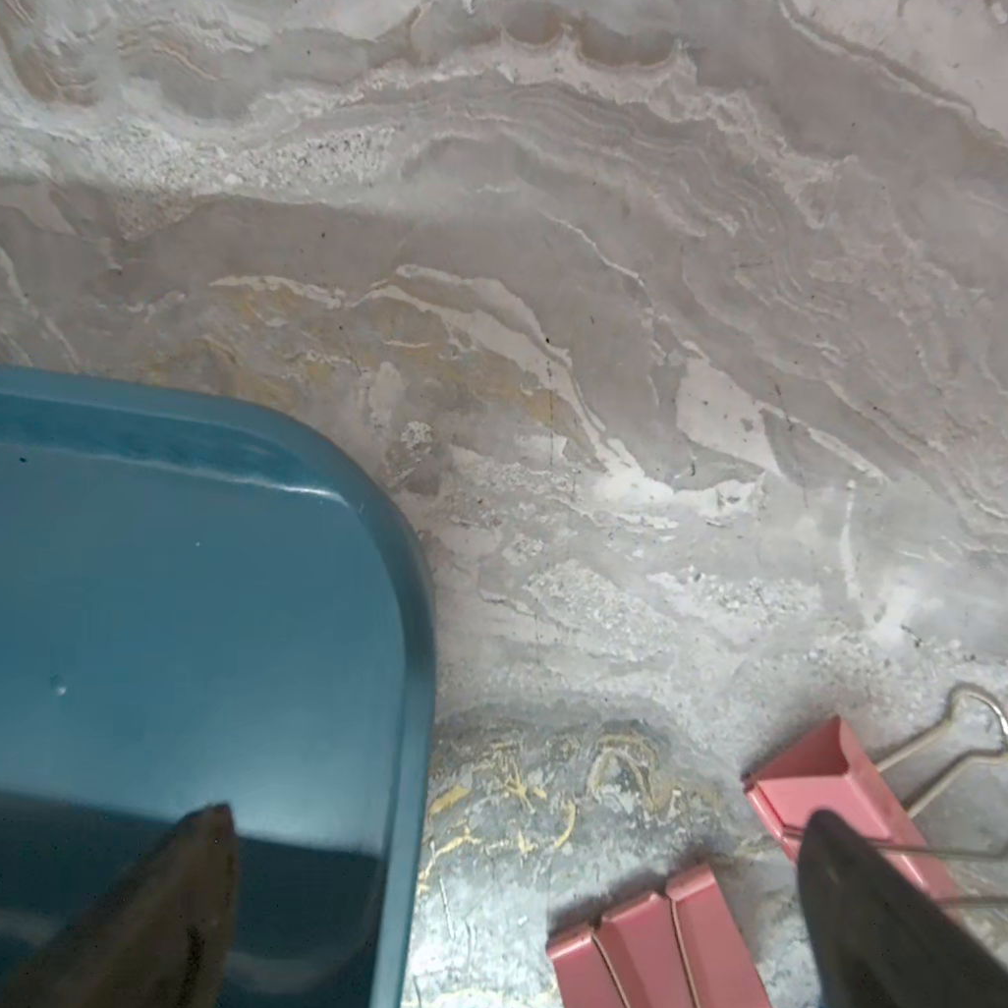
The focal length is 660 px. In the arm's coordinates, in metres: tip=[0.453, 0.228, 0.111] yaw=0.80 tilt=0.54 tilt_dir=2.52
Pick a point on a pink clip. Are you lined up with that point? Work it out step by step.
Pink clip: at (661, 985)
Going straight down, the gripper lands at: (549, 683)
Error right in the image ≈ 0.030 m
Error up in the image ≈ -0.068 m
Image right, in the arm's axes = (cos(yaw), sin(yaw)) = (cos(0.80), sin(0.80)) = (0.697, 0.717)
Image up, in the arm's axes = (-sin(yaw), cos(yaw)) = (-0.717, 0.697)
Move = error right × image right + error up × image up = 0.030 × (0.697, 0.717) + (-0.068) × (-0.717, 0.697) = (0.070, -0.026) m
Target = tip + move = (0.453, 0.228) + (0.070, -0.026) = (0.523, 0.202) m
Distance to move = √(0.070² + (-0.026)²) = 0.075 m
Lined up (within 0.02 m)? 0.075 ≥ 0.02, so no
